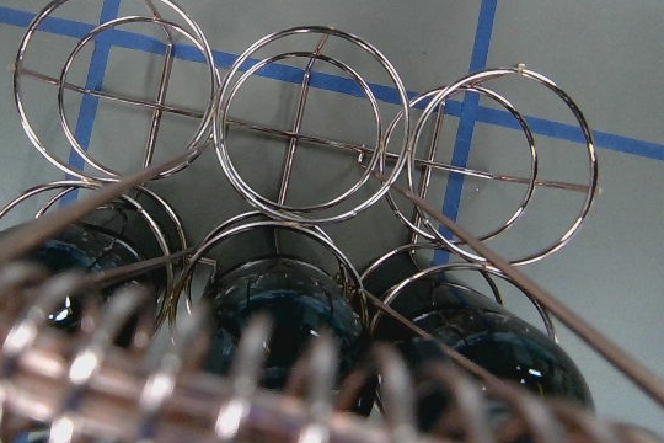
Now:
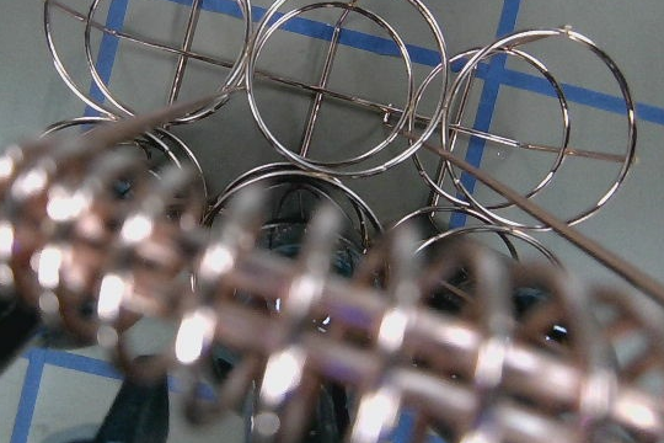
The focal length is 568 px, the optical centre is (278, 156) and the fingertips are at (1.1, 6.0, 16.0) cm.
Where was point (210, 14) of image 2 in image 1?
[187, 63]
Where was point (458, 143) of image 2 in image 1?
[434, 179]
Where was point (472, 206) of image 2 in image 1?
[446, 245]
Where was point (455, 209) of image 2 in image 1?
[434, 247]
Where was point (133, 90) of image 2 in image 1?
[110, 146]
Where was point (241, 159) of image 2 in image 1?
[222, 204]
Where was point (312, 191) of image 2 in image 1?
[291, 232]
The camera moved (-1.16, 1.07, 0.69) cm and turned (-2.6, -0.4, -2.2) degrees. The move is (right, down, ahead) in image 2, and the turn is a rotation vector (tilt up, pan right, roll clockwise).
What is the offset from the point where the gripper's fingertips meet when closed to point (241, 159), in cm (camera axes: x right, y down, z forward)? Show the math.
Same point in image 1: (222, 204)
Lens distortion: small
Corrected for the turn = (222, 204) rotated by (2.6, 0.4, 2.2) degrees = (225, 176)
Shift in y = 176 − 159 = 17 px
Pixels from centre = 176 − 156 = 20 px
Depth = (focal length × move down − pixels from centre × move ahead) ÷ shift = (568 × 1.07 − 20 × 0.69) ÷ 17 = (607.76 − 13.8) ÷ 17 = 593.96 ÷ 17 = 34.9 cm
Right of the camera = (x − centre x) × depth ÷ focal length = (241 − 278) × 34.9 ÷ 568 = -2.3 cm
Down from the camera = (y − centre y) × depth ÷ focal length = (159 − 156) × 34.9 ÷ 568 = 0.2 cm
From the fingertips = (right, down, depth) − fingertips = (-2.3, 0.2, 34.9) − (1.1, 6.0, 16.0) = (-3.4, -5.8, 18.9) cm
Would the fingertips close on that exact spot? no
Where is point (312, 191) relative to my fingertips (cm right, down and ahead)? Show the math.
Same point in image 1: (291, 232)
Lens distortion: small
Corrected for the turn = (291, 232) rotated by (2.6, 0.4, 2.2) degrees = (292, 206)
Shift in x = 292 − 312 = -20 px
Pixels from centre = 292 − 278 = 14 px
Depth = (focal length × move right − pixels from centre × move ahead) ÷ shift = (568 × (-1.16) − 14 × 0.69) ÷ (-20) = (-658.88 − 9.66) ÷ (-20) = -668.54 ÷ (-20) = 33.4 cm
Right of the camera = (x − centre x) × depth ÷ focal length = (312 − 278) × 33.4 ÷ 568 = 2.0 cm
Down from the camera = (y − centre y) × depth ÷ focal length = (191 − 156) × 33.4 ÷ 568 = 2.1 cm
From the fingertips = (right, down, depth) − fingertips = (2.0, 2.1, 33.4) − (1.1, 6.0, 16.0) = (0.9, -3.9, 17.4) cm
Would the fingertips close on that exact spot? no
